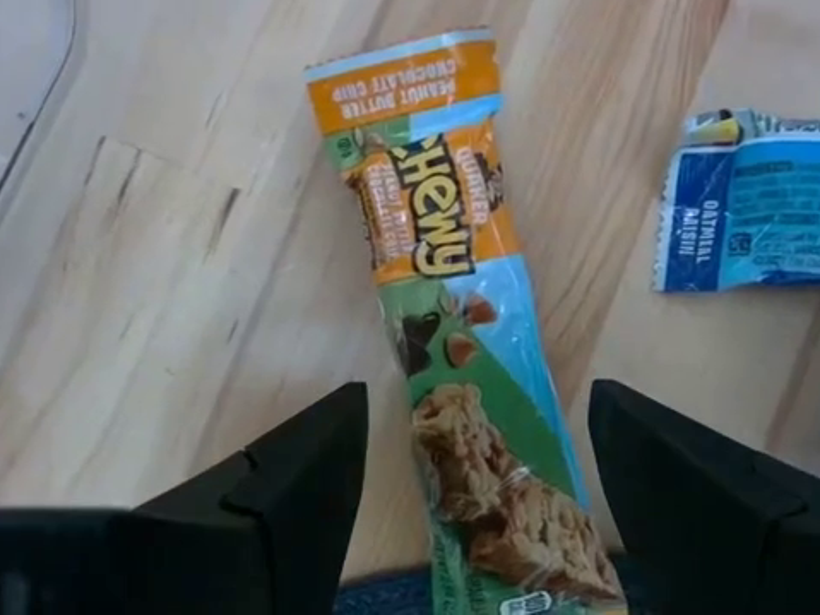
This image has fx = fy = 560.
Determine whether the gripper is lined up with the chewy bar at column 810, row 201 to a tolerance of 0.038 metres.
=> no
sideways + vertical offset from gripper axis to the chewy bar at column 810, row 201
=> You'd move 0.070 metres to the right and 0.038 metres up.
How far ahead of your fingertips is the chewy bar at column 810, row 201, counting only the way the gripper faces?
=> About 0.021 metres along the axis.
